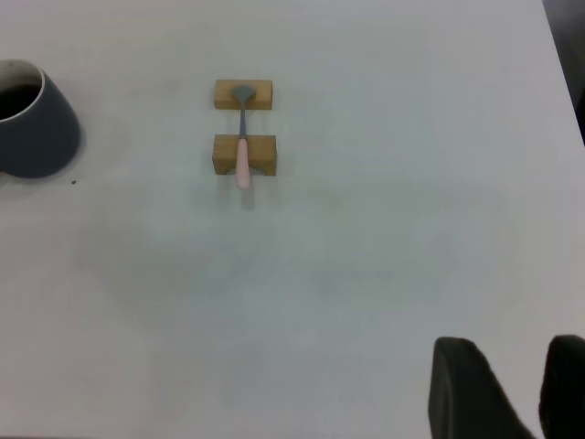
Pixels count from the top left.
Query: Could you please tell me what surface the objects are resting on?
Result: A pale, smooth tabletop
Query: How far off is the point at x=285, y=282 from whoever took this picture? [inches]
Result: 19.6
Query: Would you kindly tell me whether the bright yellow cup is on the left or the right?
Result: It's on the left, but it's dark grey, not yellow.
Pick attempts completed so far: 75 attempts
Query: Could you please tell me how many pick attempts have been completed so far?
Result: 75 attempts
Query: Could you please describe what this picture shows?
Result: A small utensil with a grey head and a pink handle rests across two brown blocks on a pale table, with a dark cup at the left and black gripper fingers at the lower right.
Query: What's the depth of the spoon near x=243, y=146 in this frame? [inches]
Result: 21.0
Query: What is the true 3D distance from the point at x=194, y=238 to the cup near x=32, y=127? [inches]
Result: 6.8
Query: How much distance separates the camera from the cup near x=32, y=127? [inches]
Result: 19.6
